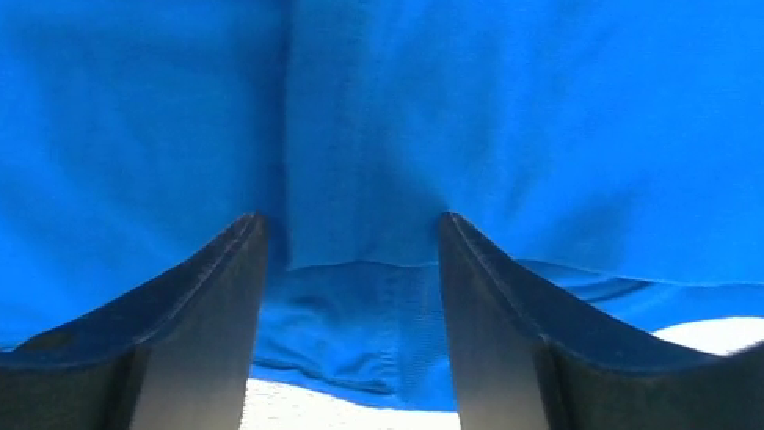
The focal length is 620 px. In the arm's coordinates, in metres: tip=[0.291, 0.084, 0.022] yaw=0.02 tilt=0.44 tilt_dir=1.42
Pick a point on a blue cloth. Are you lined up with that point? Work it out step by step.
Blue cloth: pixel (350, 2)
Where the gripper would land: (350, 225)
Offset right in the picture ≈ 0.000 m
Offset up in the picture ≈ 0.056 m
Picture right, in the arm's axes = (cos(yaw), sin(yaw)) = (cos(0.02), sin(0.02)) = (1.000, 0.020)
Picture up, in the arm's axes = (-sin(yaw), cos(yaw)) = (-0.020, 1.000)
Move = offset right × picture right + offset up × picture up = 0.000 × (1.000, 0.020) + 0.056 × (-0.020, 1.000) = (-0.001, 0.056) m
Target = tip + move = (0.291, 0.084) + (-0.001, 0.056) = (0.290, 0.140) m
Distance to move = √((-0.001)² + 0.056²) = 0.056 m
Lined up (within 0.02 m)? 0.056 ≥ 0.02, so no
